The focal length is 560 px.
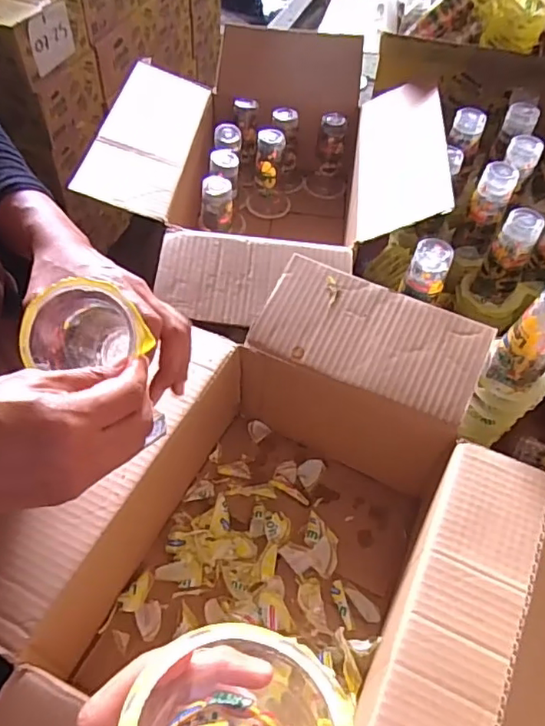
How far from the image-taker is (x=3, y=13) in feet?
3.609

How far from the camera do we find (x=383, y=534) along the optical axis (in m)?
0.592

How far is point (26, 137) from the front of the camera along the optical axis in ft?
4.205

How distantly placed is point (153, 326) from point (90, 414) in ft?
0.350

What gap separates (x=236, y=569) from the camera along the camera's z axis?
1.828 feet

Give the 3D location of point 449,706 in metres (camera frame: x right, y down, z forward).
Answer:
(0.123, 0.238, 0.386)

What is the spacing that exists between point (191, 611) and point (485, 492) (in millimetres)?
293

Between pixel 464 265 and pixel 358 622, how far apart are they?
475 mm

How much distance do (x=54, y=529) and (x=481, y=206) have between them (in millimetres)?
597

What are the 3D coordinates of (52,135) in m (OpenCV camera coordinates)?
(-0.497, -0.514, 1.259)

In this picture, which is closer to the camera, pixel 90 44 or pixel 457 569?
pixel 457 569

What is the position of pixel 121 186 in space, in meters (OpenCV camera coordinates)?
(-0.189, -0.222, 0.700)

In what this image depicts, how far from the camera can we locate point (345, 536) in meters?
0.587

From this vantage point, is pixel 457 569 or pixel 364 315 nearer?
pixel 457 569

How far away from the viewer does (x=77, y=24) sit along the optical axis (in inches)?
49.33

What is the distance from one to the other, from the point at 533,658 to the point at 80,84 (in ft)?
4.670

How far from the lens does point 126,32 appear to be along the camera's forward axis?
1.442 meters

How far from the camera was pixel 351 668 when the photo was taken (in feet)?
1.642

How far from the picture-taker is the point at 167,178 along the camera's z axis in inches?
28.99

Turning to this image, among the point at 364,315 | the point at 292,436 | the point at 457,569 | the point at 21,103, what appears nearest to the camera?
the point at 457,569

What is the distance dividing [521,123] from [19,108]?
40.80 inches

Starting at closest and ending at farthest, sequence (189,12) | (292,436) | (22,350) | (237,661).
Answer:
(237,661)
(22,350)
(292,436)
(189,12)

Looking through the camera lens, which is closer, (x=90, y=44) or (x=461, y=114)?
(x=461, y=114)
